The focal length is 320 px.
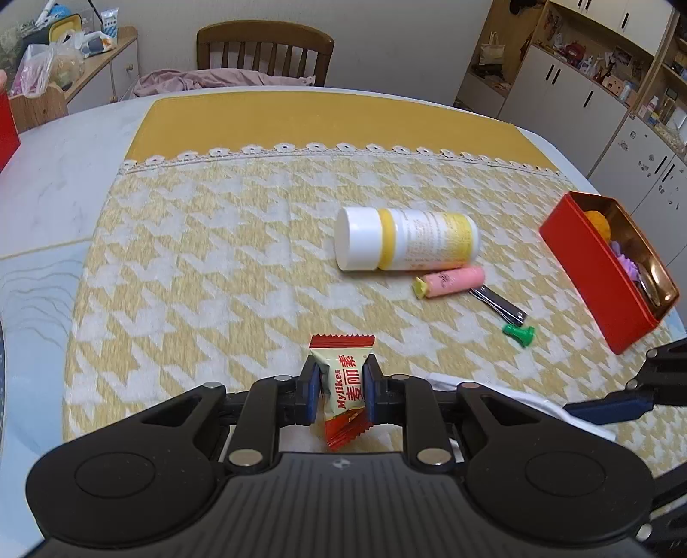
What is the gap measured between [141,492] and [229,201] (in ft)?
0.83

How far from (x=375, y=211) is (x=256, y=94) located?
1.070 ft

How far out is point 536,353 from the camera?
22.9 cm

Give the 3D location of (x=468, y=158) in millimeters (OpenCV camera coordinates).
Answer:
(176, -176, 394)

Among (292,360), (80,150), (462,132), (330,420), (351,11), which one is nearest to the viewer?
(330,420)

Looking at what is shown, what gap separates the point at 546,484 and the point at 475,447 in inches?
1.05

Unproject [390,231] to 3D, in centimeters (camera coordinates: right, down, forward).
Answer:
(3.3, -3.7, 21.2)

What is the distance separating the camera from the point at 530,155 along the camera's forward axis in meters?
0.48

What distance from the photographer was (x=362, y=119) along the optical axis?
0.40m

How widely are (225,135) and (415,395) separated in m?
0.34

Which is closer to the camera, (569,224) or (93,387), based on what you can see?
(93,387)

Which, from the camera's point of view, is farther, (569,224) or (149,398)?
(569,224)

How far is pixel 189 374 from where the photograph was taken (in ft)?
0.56

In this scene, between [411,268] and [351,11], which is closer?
[411,268]

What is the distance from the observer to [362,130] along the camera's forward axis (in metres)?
0.38

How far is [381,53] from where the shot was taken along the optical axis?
3.195ft

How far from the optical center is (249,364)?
0.605ft

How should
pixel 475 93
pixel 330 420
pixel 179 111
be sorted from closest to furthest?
pixel 330 420 → pixel 179 111 → pixel 475 93

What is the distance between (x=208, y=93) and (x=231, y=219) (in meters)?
0.29

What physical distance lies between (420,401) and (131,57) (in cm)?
110.3

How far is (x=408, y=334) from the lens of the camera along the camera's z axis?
0.22 metres

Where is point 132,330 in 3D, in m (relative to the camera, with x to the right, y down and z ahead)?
(-0.136, 0.029, 0.178)

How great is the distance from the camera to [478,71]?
7.721 feet
